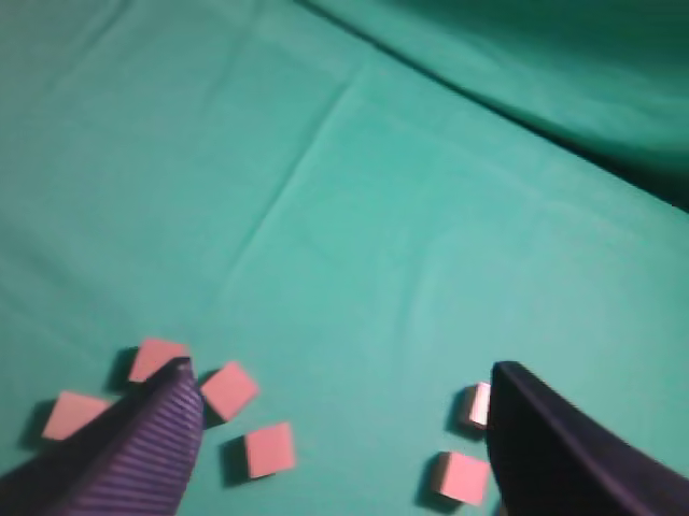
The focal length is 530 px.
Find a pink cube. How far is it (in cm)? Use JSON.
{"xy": [269, 445], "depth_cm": 37.8}
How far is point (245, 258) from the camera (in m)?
0.451
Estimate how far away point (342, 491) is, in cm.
40.0
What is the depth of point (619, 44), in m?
0.444
